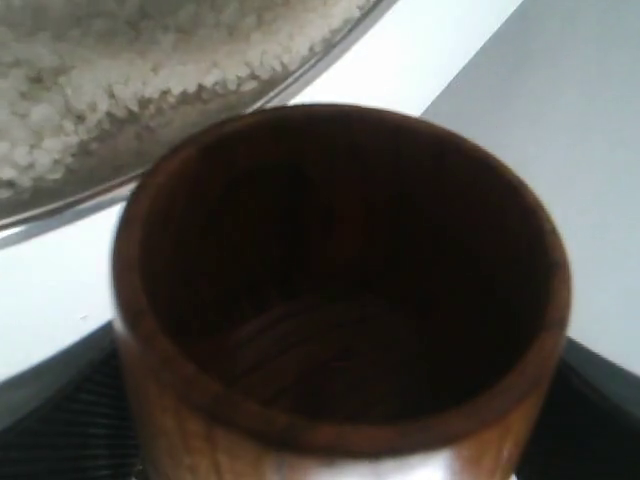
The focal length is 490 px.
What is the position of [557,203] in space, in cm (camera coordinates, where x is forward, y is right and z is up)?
(45.4, 21.7, 1.6)

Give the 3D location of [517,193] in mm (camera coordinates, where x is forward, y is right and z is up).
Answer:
(91, 36, 5)

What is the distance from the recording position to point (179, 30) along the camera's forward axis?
101 millimetres

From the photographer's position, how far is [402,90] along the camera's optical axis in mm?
308

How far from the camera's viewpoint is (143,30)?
96 mm

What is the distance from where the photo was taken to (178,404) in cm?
6.2

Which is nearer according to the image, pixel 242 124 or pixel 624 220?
pixel 242 124

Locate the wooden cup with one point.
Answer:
(341, 290)

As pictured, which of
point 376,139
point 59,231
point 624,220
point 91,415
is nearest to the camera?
point 91,415

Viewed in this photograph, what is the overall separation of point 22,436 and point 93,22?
2.61 inches

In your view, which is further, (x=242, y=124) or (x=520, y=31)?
(x=520, y=31)

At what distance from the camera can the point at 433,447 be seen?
0.06 meters

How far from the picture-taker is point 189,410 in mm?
61

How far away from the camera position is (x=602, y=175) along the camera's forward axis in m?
0.43

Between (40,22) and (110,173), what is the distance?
0.152 feet

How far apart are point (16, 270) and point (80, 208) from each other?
92mm

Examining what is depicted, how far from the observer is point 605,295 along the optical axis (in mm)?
446
